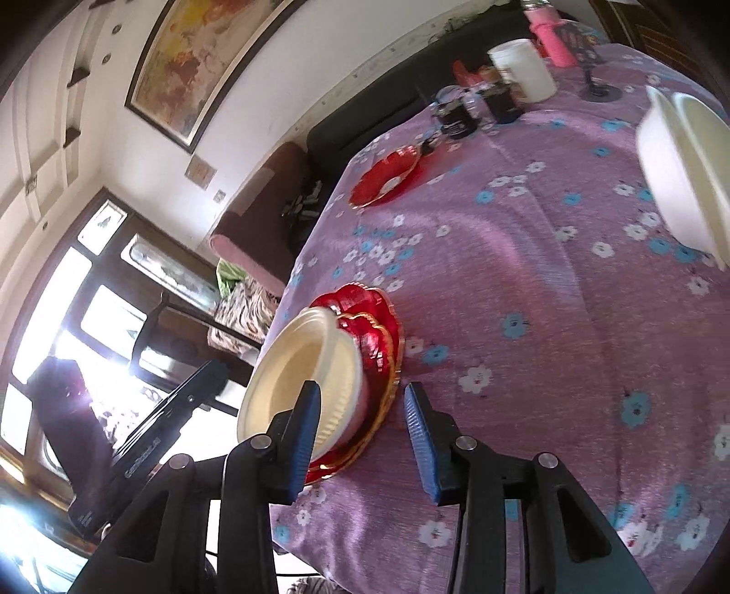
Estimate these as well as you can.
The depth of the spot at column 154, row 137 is 64.3 in.
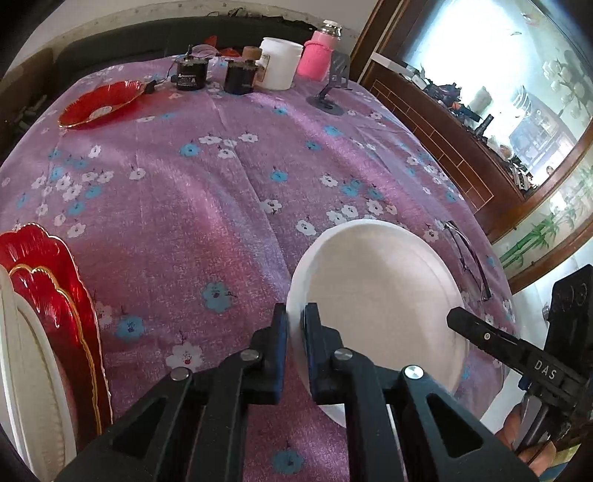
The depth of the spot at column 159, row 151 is 8.1 in.
